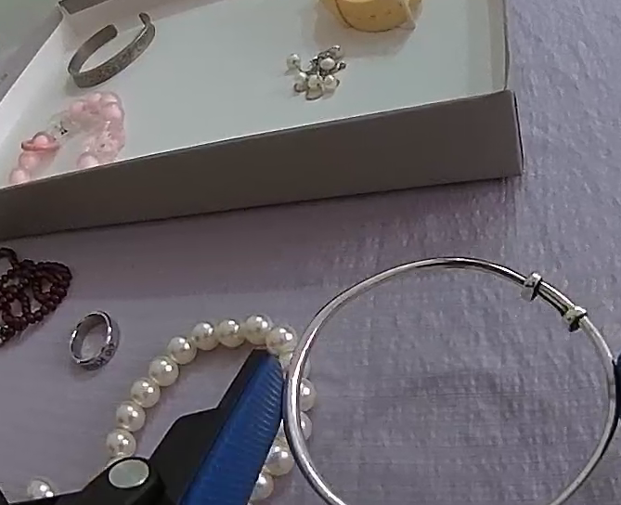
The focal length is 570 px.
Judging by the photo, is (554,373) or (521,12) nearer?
(554,373)

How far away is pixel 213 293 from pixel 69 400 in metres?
0.070

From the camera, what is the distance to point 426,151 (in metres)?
0.167

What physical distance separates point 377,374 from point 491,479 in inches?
1.69

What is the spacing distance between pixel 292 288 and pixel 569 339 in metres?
0.086

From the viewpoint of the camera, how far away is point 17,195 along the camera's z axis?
0.750 feet

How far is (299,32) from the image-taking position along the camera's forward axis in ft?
0.901

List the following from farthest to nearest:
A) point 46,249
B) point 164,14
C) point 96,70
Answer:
1. point 164,14
2. point 96,70
3. point 46,249

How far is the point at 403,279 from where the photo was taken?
0.550 feet

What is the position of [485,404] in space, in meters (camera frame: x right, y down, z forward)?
(0.043, 0.039, 0.136)

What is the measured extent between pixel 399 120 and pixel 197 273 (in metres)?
0.091

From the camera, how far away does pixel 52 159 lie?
0.294 m

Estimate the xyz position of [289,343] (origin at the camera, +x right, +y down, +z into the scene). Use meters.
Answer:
(-0.007, 0.027, 0.167)

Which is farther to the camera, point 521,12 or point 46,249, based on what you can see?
point 46,249

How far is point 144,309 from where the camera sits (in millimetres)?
203

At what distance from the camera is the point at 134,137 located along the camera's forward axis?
274mm

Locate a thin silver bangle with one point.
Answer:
(453, 405)

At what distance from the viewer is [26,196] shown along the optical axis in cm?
22.7
